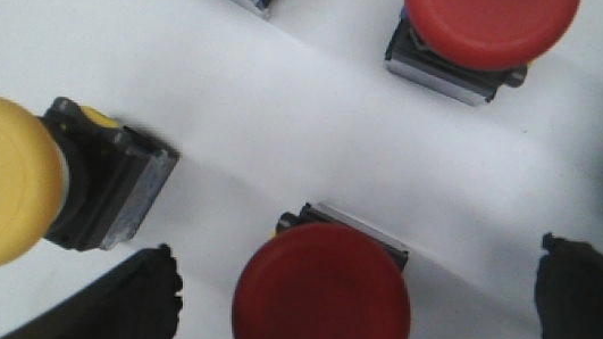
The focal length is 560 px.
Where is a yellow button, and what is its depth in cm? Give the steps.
Position in the image: (26, 156)
Edges: (27, 112), (27, 249)
Span in pixels = 249 − 112 = 137 px
Physical span ≈ 3.0 cm
Depth = focal length × physical span / span in pixels = 560 × 3.0 / 137 = 12.3 cm
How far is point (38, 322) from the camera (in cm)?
7.7
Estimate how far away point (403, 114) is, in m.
0.19
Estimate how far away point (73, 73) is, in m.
0.20
